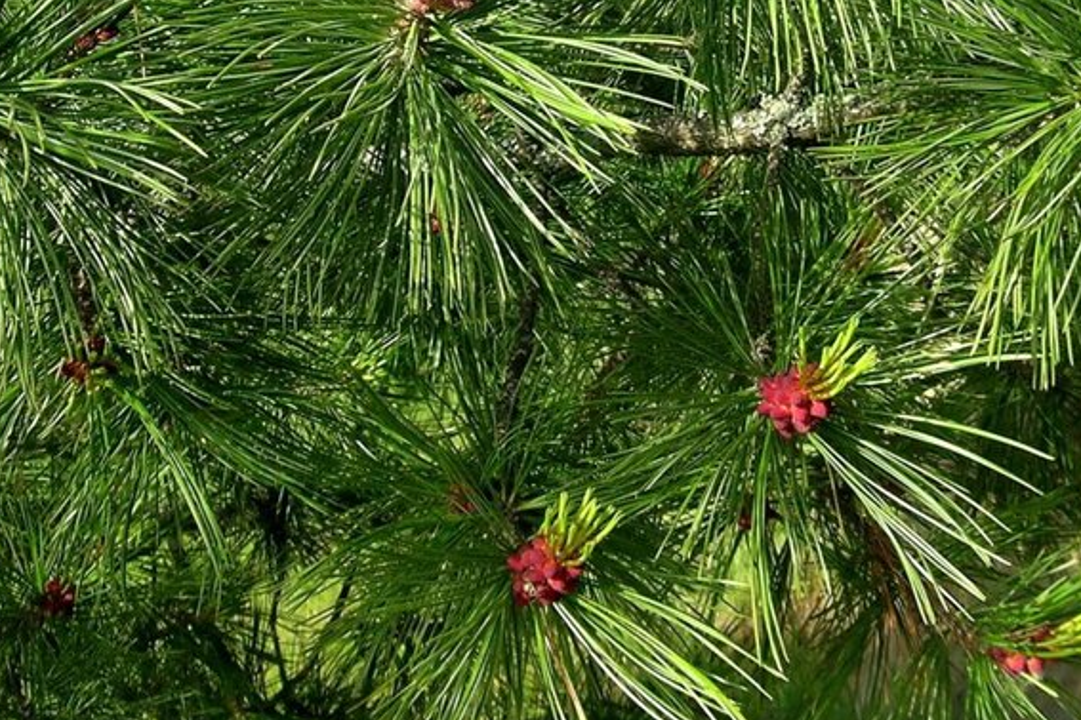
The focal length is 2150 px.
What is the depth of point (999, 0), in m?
0.523
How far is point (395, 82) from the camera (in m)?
0.491
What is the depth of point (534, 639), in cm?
57.6
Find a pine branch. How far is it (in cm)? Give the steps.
Pixel: (752, 130)
Opposite edges: (632, 143), (876, 113)
Span in pixels = √((876 − 632)² + (143 − 113)²) = 246 px
Real span ≈ 7.6 cm
Depth = focal length × real span / span in pixels = 2150 × 7.6 / 246 = 66.4 cm
